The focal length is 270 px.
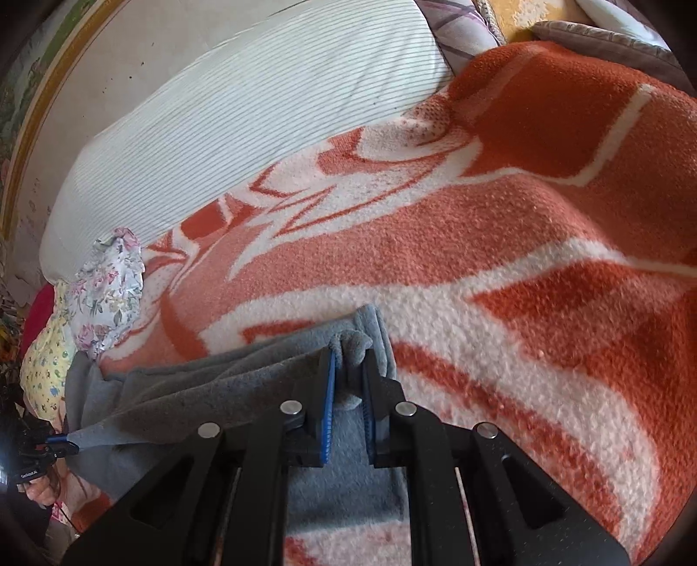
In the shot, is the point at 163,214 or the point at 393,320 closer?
the point at 393,320

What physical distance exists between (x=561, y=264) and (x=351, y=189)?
29.2 centimetres

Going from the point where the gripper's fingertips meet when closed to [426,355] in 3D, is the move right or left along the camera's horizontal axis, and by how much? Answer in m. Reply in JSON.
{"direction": "right", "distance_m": 0.051}

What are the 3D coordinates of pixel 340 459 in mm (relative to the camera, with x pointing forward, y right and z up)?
(125, -3, -96)

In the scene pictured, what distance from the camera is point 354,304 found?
8.43 inches

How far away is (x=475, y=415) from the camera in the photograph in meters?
0.125

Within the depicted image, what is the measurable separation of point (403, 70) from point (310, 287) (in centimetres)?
43.1

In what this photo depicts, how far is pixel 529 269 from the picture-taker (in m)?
0.155

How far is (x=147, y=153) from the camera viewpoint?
1.328 ft

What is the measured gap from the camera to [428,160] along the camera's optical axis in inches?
13.32

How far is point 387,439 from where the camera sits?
66 millimetres

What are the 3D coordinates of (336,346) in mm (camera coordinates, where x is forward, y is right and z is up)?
(122, -4, -28)

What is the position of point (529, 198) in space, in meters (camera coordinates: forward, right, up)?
(0.181, 0.158, 0.075)

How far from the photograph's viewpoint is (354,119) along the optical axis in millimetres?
419

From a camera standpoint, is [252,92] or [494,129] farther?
[252,92]

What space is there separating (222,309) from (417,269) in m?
0.231

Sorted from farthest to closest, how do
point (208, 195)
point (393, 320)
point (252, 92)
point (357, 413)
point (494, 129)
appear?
point (208, 195)
point (252, 92)
point (494, 129)
point (393, 320)
point (357, 413)

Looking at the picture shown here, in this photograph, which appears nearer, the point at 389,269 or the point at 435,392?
the point at 435,392

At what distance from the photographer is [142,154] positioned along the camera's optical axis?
0.403m

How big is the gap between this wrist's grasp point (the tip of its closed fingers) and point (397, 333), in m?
0.063

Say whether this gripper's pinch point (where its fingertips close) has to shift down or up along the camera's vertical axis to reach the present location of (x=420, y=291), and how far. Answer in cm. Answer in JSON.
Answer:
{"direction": "up", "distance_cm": 3.2}

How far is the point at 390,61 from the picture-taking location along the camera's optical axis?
1.158 ft

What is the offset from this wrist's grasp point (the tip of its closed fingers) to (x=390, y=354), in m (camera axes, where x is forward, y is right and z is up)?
(0.038, 0.028, -0.008)

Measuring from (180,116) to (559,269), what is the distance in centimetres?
63.0

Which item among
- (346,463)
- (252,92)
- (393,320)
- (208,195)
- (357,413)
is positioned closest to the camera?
(346,463)

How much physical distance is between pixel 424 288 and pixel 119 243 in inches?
29.10

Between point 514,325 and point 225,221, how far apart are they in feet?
1.785
